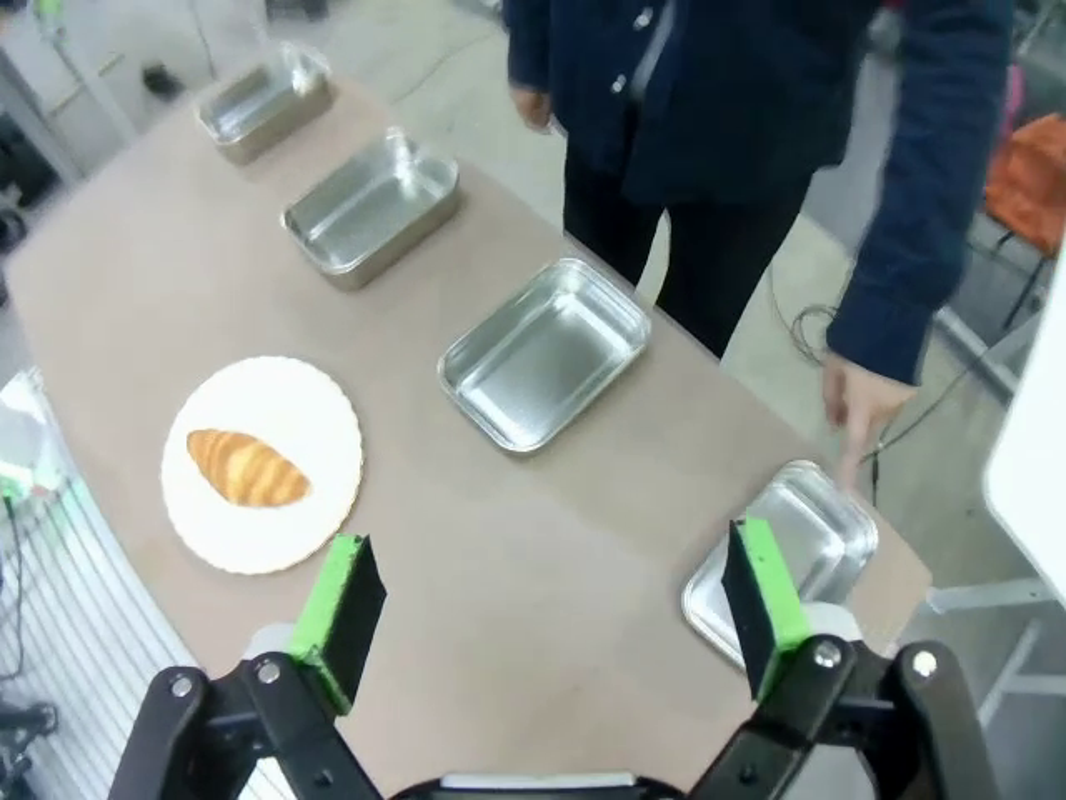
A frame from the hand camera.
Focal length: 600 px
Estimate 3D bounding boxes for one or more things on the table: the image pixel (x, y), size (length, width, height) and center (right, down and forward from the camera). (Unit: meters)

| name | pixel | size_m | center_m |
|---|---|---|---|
| silver metal tray | [525, 372] | [0.182, 0.121, 0.048] | [0.012, -0.045, 0.578] |

